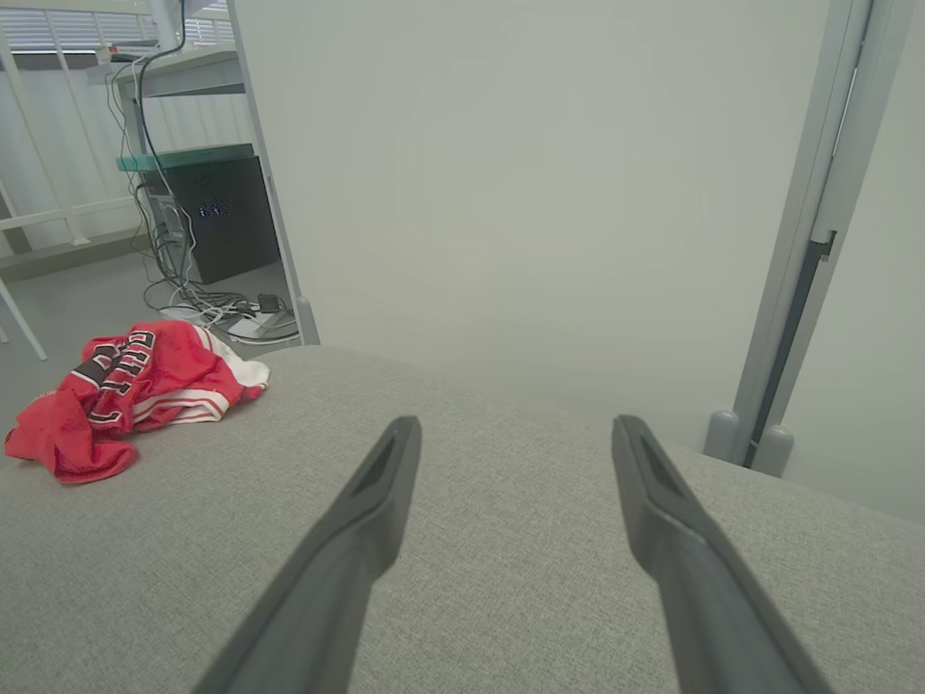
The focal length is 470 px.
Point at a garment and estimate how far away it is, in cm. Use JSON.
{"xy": [127, 395], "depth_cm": 42.5}
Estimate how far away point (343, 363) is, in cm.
57.6
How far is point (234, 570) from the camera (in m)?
0.298
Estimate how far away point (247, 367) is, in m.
0.527
